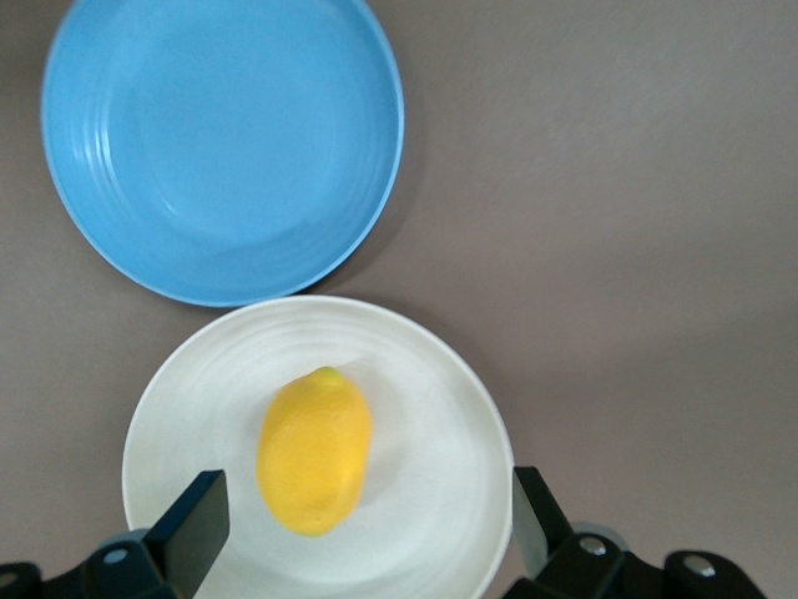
end effector approach distance the lemon at [314, 443]: 8.1 cm.
L/R offset from the gripper to the lemon at [314, 443]: 3.3 cm to the left.
